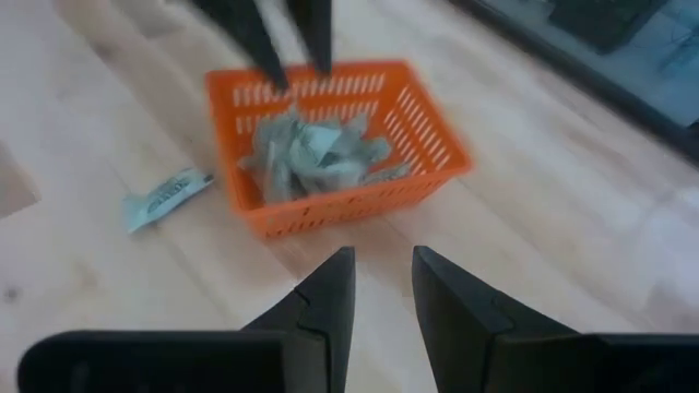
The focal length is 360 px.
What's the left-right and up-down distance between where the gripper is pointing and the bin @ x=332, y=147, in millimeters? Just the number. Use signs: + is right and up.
(-23, 4)
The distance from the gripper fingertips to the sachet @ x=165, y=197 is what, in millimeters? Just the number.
180
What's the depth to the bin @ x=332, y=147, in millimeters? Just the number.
241
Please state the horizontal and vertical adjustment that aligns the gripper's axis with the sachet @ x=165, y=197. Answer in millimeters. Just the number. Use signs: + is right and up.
(-131, -24)
